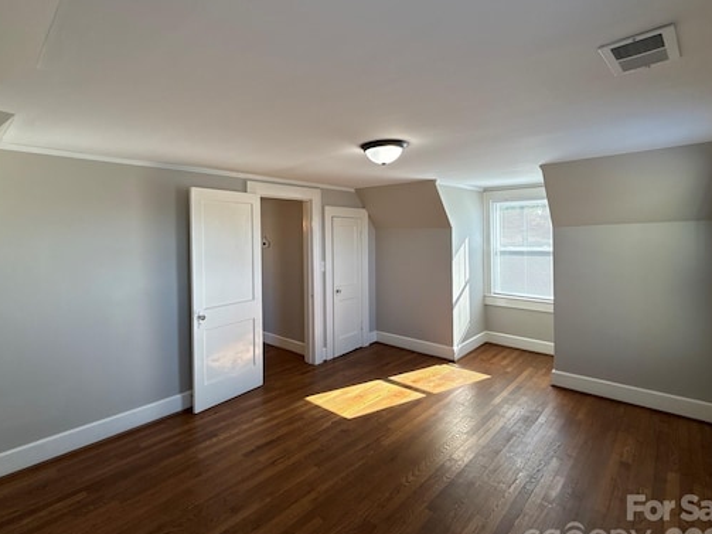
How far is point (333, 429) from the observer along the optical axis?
3192 mm

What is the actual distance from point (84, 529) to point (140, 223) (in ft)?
6.91

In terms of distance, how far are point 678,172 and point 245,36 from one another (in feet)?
11.8

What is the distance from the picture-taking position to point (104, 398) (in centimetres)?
287

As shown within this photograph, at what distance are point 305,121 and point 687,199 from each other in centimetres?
333

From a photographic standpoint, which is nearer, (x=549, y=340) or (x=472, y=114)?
(x=472, y=114)

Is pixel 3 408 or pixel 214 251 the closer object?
pixel 3 408

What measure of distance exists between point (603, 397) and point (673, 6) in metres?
3.77

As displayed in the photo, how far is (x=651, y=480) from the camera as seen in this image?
8.97 feet

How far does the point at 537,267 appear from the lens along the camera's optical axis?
5.28 m

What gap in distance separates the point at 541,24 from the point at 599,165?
2.74m

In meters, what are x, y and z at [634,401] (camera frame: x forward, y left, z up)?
(3.83, -2.56, -1.23)

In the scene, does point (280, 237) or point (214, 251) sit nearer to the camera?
point (214, 251)

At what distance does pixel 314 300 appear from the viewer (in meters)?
4.68

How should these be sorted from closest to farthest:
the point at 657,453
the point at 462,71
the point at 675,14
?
the point at 675,14
the point at 462,71
the point at 657,453

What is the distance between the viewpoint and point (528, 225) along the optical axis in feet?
17.3

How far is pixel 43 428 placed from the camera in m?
2.56

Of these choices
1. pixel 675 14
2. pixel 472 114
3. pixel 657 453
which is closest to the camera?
pixel 675 14

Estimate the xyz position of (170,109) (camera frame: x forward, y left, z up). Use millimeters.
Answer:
(1758, 968, 817)

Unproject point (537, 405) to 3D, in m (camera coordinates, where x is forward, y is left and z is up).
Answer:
(3.77, -1.67, -1.28)

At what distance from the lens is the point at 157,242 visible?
10.3ft

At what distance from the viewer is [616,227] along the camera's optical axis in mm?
3774

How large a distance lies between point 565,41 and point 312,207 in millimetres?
3469
